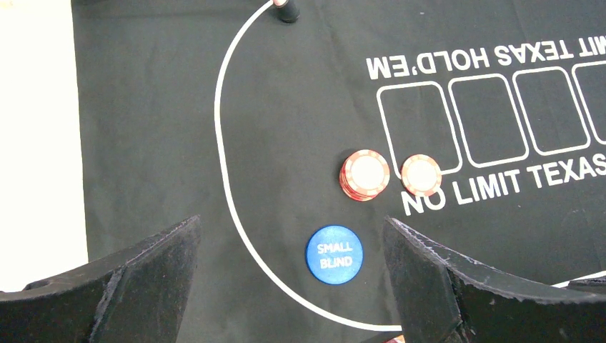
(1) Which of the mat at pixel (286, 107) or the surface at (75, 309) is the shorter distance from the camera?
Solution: surface at (75, 309)
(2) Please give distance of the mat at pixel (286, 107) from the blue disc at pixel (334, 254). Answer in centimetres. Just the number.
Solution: 13.7
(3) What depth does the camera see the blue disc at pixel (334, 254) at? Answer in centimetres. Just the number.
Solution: 25.7
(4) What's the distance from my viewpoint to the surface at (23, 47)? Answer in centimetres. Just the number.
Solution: 25.3
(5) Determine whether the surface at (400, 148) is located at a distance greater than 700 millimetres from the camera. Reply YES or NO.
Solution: NO.
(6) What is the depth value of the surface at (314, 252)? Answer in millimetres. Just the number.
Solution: 255
